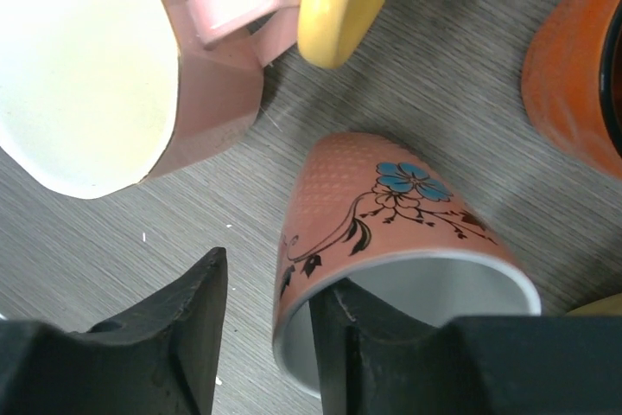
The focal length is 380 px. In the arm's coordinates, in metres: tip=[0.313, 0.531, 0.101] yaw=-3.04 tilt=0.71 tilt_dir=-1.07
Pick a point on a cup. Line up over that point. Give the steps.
Cup: at (383, 229)
Going straight down, the gripper lands at: (311, 213)
Error right in the picture: about 0.046 m
Error up in the picture: about 0.022 m (measured parallel to the ground, though from here the point appears below the landing spot)
Picture right, in the arm's axes = (cos(yaw), sin(yaw)) = (cos(-3.04), sin(-3.04)) = (-0.995, -0.101)
Picture up, in the arm's axes = (-sin(yaw), cos(yaw)) = (0.101, -0.995)
Move = error right * picture right + error up * picture up = 0.046 * (-0.995, -0.101) + 0.022 * (0.101, -0.995) = (-0.044, -0.027) m
New position = tip + move = (0.313, 0.531) + (-0.044, -0.027) = (0.269, 0.504) m
Distance to move = sqrt((-0.044)^2 + (-0.027)^2) = 0.052 m
Lined up already (within 0.02 m)? 0.052 >= 0.02, so no
